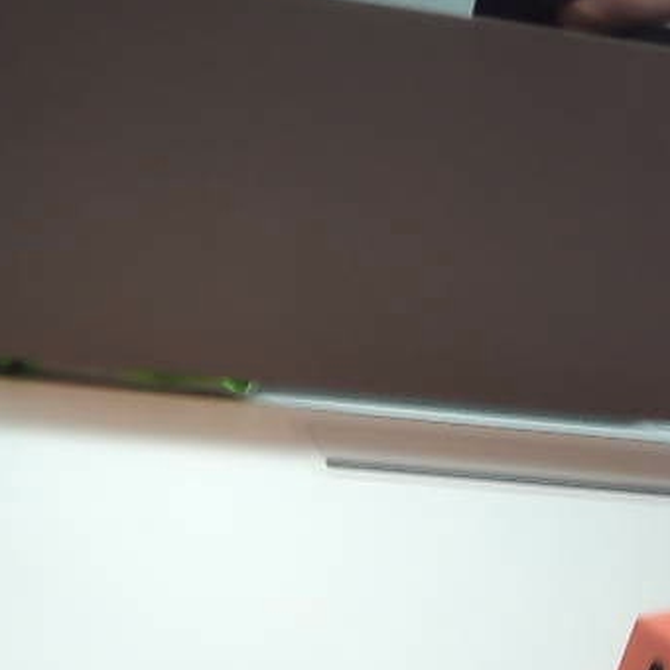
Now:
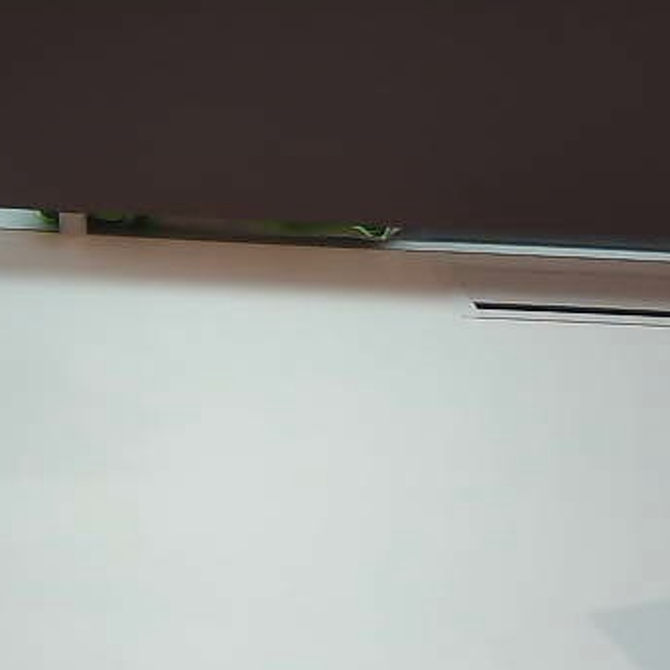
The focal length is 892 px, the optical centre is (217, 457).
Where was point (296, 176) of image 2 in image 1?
[167, 334]
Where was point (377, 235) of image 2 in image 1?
[240, 390]
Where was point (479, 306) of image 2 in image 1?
[329, 463]
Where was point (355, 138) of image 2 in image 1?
[221, 304]
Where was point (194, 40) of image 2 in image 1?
[74, 209]
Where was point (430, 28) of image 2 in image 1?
[288, 215]
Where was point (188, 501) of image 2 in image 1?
[46, 660]
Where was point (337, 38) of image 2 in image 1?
[206, 217]
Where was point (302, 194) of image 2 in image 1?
[172, 350]
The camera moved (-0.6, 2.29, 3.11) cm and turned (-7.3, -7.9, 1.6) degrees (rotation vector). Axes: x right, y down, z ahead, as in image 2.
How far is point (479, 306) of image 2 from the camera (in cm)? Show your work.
Match in image 1: (329, 463)
Lens distortion: small
With the camera's turn undone = (329, 463) rotated by (7.3, 7.9, -1.6) degrees = (457, 342)
Parallax in y = 342 - 306 = 36 px
Pixels from centre = 342 - 457 = -115 px
Depth = (focal length * move down - pixels from centre * move ahead) / parallax = (892 * 2.29 - (-115) * 3.11) / 36 = (2042.68 - (-357.65)) / 36 = 2400.33 / 36 = 66.7 cm
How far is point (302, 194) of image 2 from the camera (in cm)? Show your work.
Match in image 1: (172, 350)
Lens distortion: small
With the camera's turn undone = (172, 350) rotated by (7.3, 7.9, -1.6) degrees = (291, 231)
Parallax in y = 231 - 194 = 37 px
Pixels from centre = 231 - 457 = -226 px
Depth = (focal length * move down - pixels from centre * move ahead) / parallax = (892 * 2.29 - (-226) * 3.11) / 37 = (2042.68 - (-702.86)) / 37 = 2745.54 / 37 = 74.2 cm
